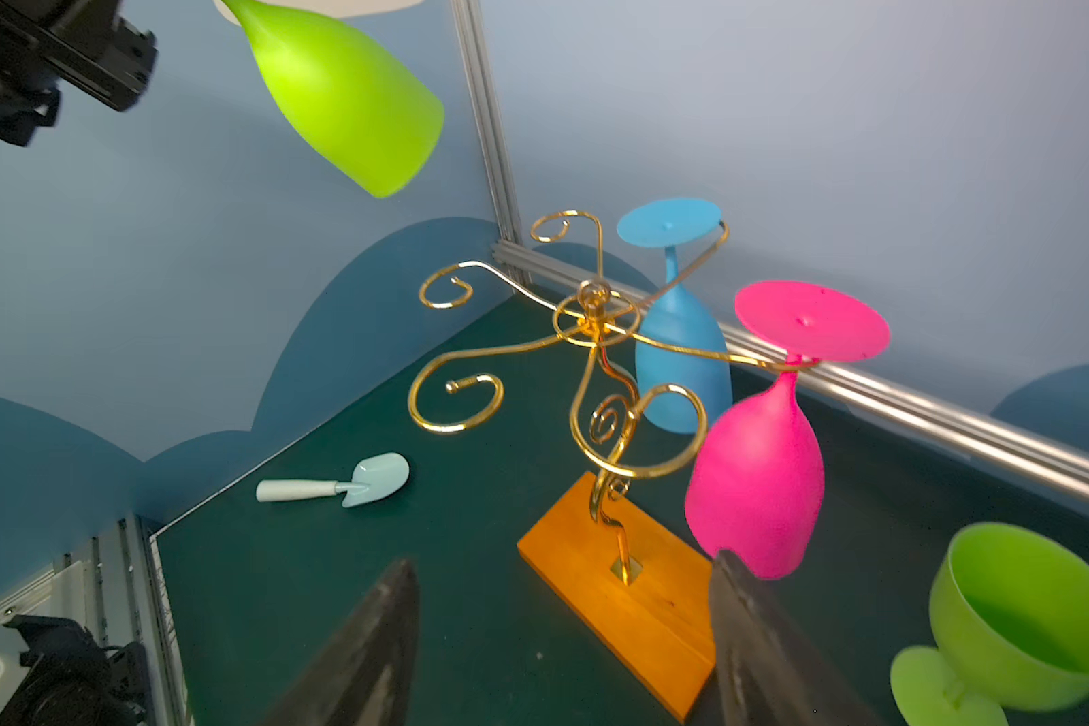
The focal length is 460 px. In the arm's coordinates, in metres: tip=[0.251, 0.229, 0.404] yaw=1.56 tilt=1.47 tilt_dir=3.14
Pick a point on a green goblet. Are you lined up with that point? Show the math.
Green goblet: at (1027, 620)
Where the gripper would land if lowered vertically: below the image
Error right in the image ≈ 0.293 m
Error up in the image ≈ 0.103 m
Image right, in the arm's axes = (cos(yaw), sin(yaw)) = (cos(1.56), sin(1.56)) = (0.011, 1.000)
Image up, in the arm's axes = (-sin(yaw), cos(yaw)) = (-1.000, 0.011)
Move = error right × image right + error up × image up = 0.293 × (0.011, 1.000) + 0.103 × (-1.000, 0.011) = (-0.100, 0.294) m
New position = tip + move = (0.251, 0.229) + (-0.100, 0.294) = (0.151, 0.523) m
Length of the move = √((-0.100)² + 0.294²) = 0.311 m
Lined up (within 0.02 m)? 0.311 ≥ 0.02, so no
